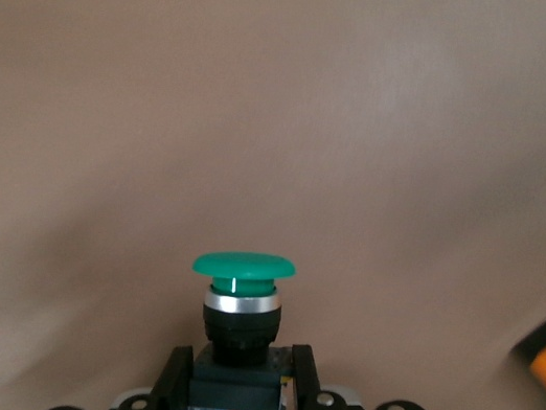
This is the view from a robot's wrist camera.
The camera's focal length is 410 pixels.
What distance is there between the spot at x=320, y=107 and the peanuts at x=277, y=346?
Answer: I don't see any peanuts in this image.
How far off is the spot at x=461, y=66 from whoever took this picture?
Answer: 35.9 cm.
